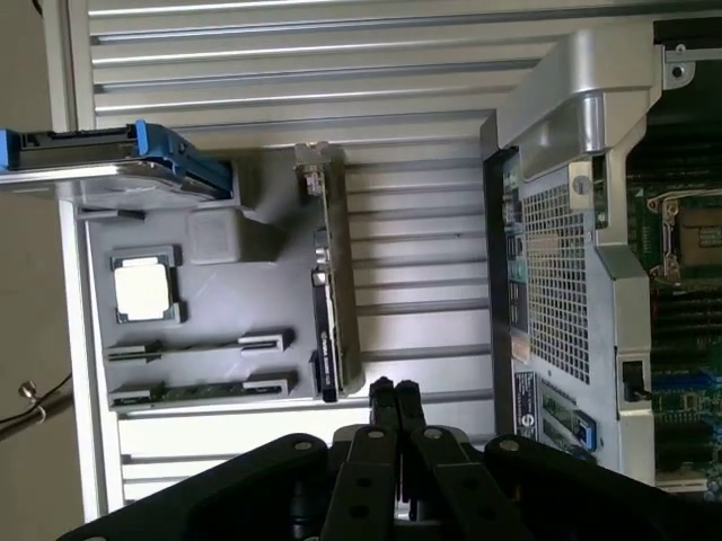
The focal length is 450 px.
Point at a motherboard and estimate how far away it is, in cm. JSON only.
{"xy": [675, 168], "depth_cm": 35.2}
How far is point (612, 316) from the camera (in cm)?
21.0
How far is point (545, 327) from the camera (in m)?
0.291
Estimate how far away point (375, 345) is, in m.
0.377
